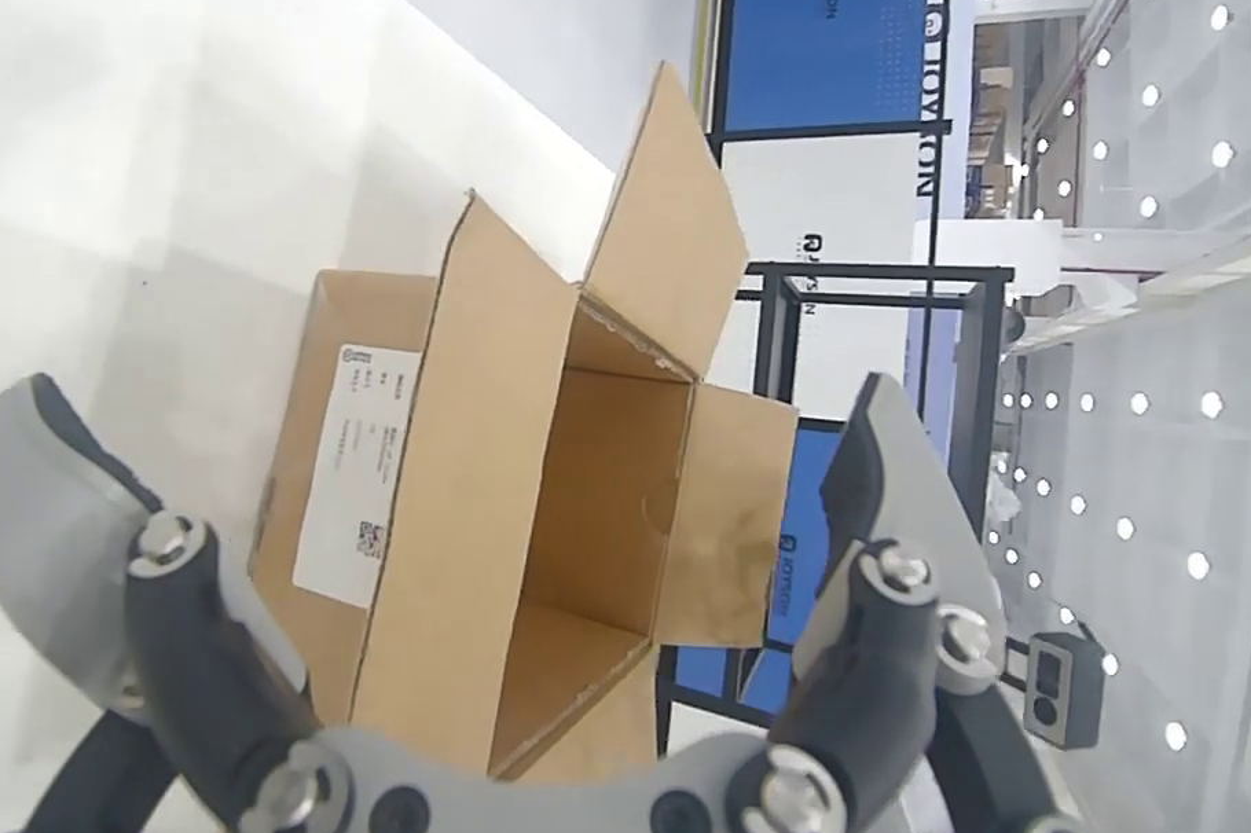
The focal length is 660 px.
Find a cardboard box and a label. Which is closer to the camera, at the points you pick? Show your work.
Cardboard box: at (512, 494), depth ≈ 24.8 cm
Label: at (341, 549), depth ≈ 33.5 cm
Depths: 24.8 < 33.5
Closer: cardboard box
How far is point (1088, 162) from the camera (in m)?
4.54
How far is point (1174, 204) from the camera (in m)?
3.95
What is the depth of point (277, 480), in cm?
35.4
